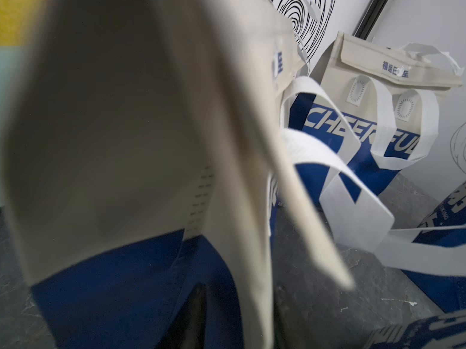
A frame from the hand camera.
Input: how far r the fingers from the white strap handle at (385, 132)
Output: approximately 0.268 m
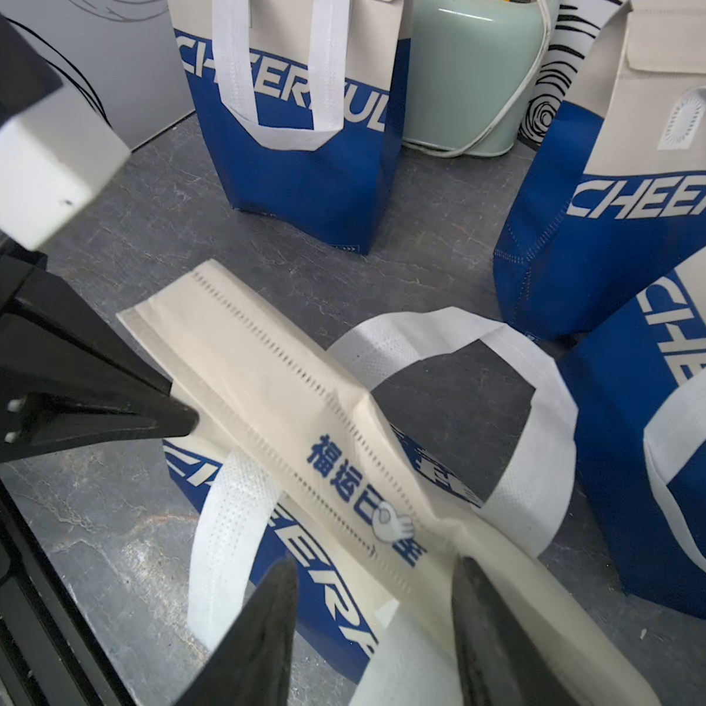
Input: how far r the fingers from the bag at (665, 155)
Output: approximately 0.311 m
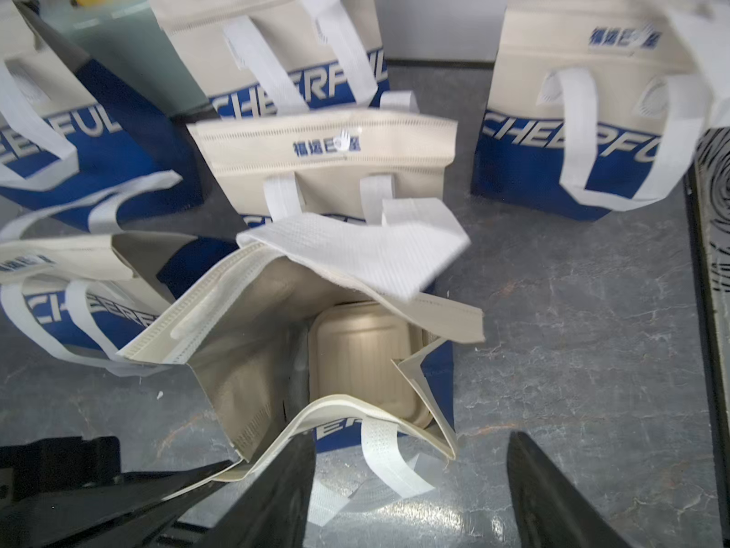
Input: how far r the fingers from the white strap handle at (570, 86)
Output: approximately 0.271 m
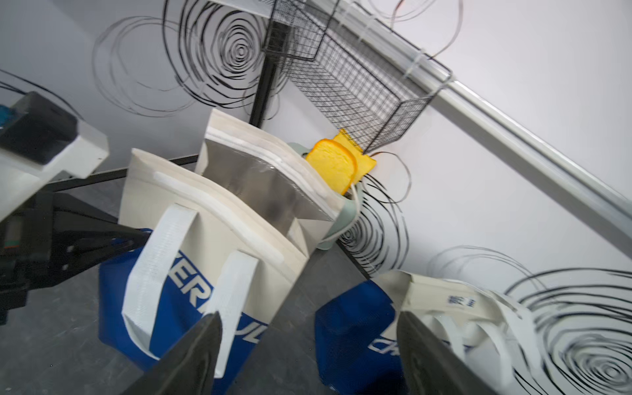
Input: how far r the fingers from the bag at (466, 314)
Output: approximately 0.312 m
